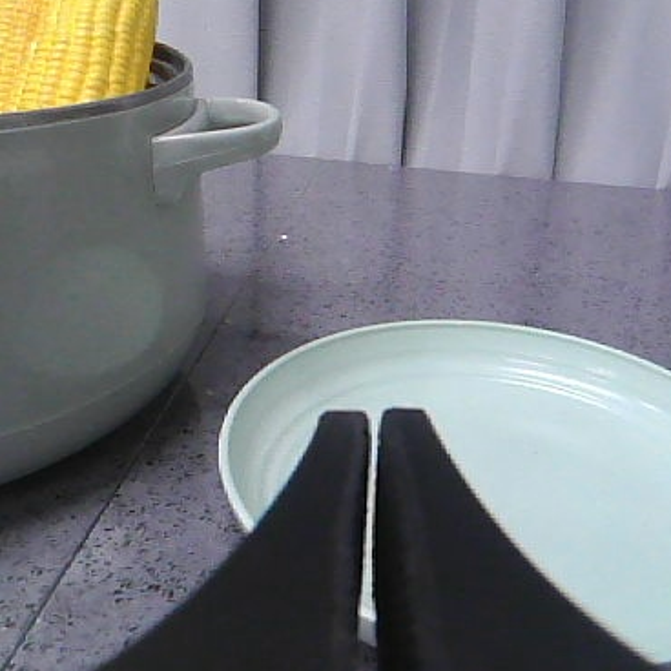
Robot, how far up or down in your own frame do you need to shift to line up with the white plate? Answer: Down by 128 mm
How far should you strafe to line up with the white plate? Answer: Right by 100 mm
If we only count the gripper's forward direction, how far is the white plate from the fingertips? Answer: 164 mm
